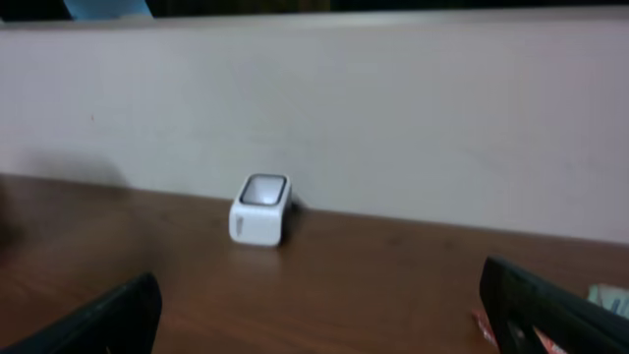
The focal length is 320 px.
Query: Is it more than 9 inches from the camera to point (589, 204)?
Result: yes
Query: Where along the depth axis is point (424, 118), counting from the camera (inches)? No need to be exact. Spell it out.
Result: twenty-two inches
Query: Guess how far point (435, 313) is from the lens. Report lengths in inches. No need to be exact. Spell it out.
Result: fifteen inches
